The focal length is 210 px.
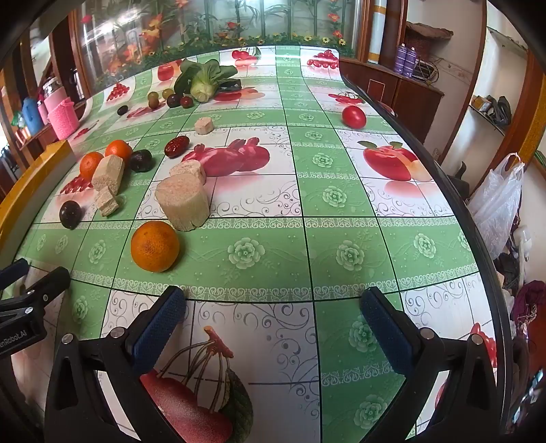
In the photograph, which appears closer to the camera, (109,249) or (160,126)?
(109,249)

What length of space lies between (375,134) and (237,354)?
0.897 ft

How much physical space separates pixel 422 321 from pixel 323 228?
93mm

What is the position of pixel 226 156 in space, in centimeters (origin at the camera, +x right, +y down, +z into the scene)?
(-4.3, -6.8, 19.1)

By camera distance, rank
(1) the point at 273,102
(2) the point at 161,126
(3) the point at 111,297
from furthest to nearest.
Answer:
(1) the point at 273,102 > (2) the point at 161,126 > (3) the point at 111,297

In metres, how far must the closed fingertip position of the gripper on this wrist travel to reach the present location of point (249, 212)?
0.05

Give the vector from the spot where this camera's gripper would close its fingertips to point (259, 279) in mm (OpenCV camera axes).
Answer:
(-8, -6, -11)

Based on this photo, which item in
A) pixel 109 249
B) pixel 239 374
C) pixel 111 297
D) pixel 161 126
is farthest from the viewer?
pixel 161 126

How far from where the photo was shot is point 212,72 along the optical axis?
0.950 ft

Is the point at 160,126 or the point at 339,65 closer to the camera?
the point at 160,126

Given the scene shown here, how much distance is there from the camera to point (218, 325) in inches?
3.96

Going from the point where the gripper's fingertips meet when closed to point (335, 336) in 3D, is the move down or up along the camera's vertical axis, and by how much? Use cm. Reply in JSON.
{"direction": "down", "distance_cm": 2.1}

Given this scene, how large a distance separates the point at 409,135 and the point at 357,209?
184 mm

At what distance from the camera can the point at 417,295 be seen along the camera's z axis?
107mm

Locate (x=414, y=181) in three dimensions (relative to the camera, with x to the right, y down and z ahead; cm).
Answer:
(14.5, -4.7, 17.4)

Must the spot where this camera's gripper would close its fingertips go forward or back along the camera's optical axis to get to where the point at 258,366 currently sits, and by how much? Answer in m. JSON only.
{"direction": "back", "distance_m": 0.041}

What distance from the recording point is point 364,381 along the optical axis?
79 millimetres

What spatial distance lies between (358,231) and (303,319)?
7.3cm

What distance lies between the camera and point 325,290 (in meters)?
0.11

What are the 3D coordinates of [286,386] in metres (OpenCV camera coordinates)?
(0.007, 0.078, 0.081)

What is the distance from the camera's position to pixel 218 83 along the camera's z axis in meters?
0.30

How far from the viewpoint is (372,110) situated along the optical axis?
10.82 inches

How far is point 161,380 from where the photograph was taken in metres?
0.08

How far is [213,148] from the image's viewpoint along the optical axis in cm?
20.0

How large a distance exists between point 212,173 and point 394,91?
130.0cm

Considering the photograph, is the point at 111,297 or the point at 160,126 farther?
the point at 160,126

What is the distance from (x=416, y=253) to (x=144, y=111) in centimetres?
45.1
